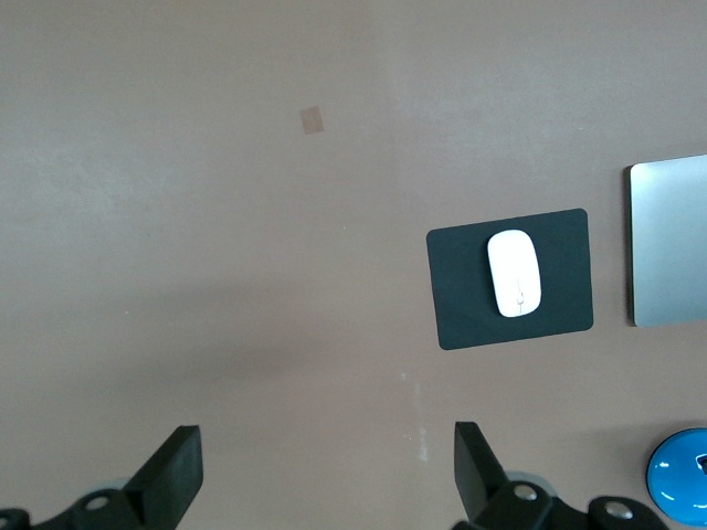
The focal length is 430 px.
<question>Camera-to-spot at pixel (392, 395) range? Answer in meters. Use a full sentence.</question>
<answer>The spot at pixel (392, 395) is at a depth of 0.583 m.</answer>
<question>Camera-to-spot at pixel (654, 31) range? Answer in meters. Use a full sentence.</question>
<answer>The spot at pixel (654, 31) is at a depth of 0.502 m.</answer>
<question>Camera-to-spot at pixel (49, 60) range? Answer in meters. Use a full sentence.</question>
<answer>The spot at pixel (49, 60) is at a depth of 0.509 m.</answer>
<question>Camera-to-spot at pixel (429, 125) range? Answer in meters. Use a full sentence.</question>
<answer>The spot at pixel (429, 125) is at a depth of 0.522 m.</answer>
